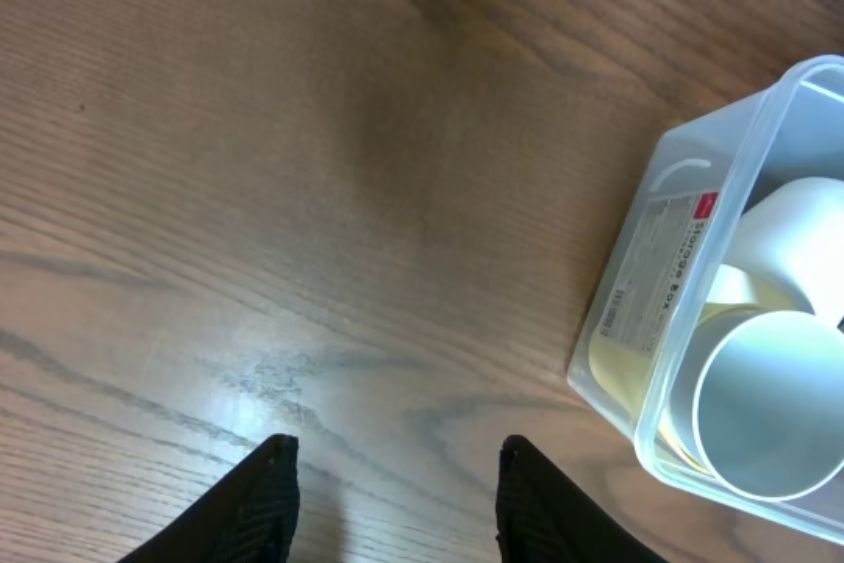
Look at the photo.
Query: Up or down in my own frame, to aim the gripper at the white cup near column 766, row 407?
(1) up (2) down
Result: 2
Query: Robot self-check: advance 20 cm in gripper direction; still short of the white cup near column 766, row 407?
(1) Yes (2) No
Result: 2
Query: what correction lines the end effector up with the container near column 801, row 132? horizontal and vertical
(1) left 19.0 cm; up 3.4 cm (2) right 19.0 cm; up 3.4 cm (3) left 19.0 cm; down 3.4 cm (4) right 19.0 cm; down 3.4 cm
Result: 2
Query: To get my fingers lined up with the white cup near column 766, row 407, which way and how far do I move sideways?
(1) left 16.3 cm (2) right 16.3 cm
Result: 2
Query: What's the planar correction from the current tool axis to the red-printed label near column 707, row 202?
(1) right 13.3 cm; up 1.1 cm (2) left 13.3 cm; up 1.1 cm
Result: 1
